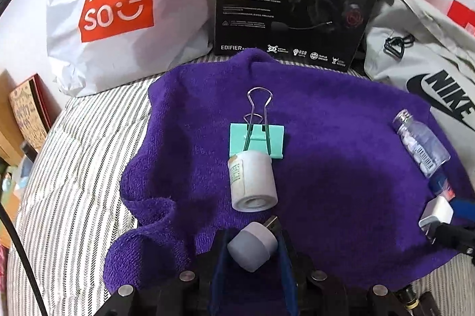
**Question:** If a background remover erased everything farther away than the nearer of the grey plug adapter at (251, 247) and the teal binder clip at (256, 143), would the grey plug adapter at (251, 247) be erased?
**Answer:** no

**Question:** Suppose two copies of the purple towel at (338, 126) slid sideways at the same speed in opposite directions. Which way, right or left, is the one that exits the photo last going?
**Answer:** left

